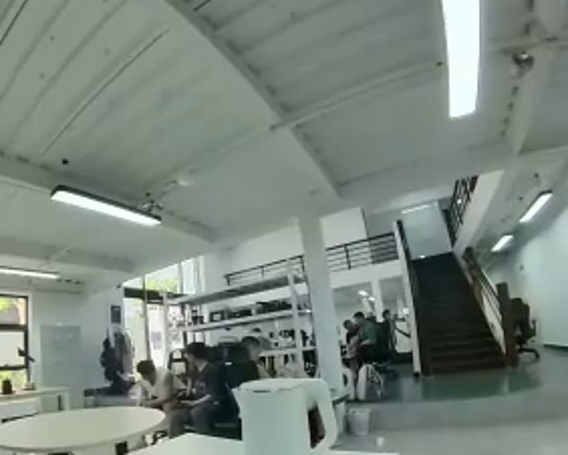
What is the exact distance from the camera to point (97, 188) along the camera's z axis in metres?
2.721

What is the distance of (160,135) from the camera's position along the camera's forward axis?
2.327 m

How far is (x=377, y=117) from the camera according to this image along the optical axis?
2.568 metres

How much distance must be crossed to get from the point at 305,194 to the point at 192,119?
1.708 meters

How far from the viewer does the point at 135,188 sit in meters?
2.898

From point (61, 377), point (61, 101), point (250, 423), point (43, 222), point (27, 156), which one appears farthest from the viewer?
point (61, 377)

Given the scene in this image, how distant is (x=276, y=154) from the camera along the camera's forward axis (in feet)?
9.387

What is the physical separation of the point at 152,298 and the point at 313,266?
2.695m

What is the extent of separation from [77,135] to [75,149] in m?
0.180

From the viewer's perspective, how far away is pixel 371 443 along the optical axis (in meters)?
2.297

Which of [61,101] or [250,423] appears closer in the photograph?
[250,423]

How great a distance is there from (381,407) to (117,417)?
2629mm

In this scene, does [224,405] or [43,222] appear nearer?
[224,405]

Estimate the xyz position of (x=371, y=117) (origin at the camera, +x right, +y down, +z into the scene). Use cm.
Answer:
(71.1, -90.1, 256.1)

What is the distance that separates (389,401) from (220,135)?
10.028 ft

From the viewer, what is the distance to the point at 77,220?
10.321 ft

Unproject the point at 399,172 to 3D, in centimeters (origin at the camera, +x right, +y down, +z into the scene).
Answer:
(121.3, -61.0, 331.0)

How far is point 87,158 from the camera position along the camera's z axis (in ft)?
7.604

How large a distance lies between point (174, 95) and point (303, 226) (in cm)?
204.6

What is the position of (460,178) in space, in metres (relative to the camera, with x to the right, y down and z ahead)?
(1.773, -0.564, 3.074)

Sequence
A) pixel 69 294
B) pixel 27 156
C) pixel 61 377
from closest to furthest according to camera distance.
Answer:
pixel 27 156, pixel 61 377, pixel 69 294

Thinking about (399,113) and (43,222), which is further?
(43,222)

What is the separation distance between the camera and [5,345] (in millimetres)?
3610
